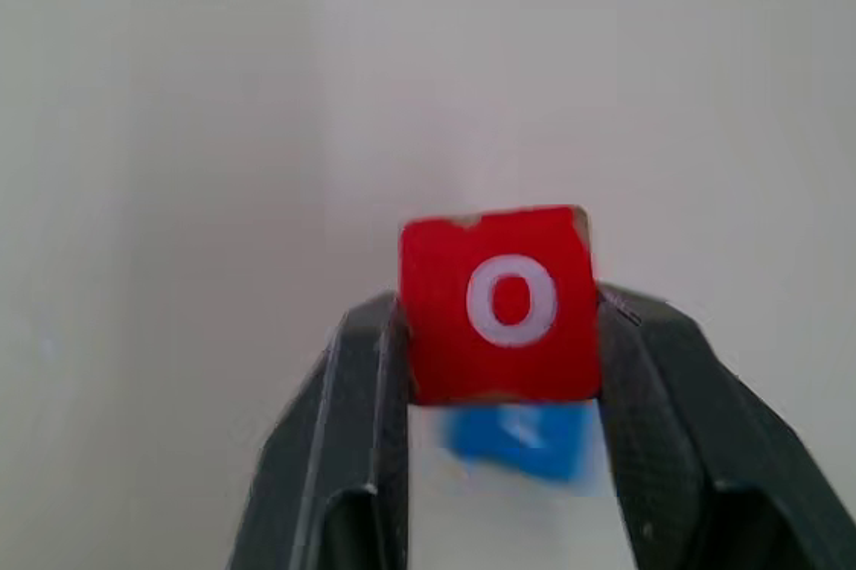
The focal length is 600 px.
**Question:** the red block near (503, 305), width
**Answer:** Roughly 3.1cm

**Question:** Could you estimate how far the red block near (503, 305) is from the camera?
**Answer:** Roughly 9.7cm

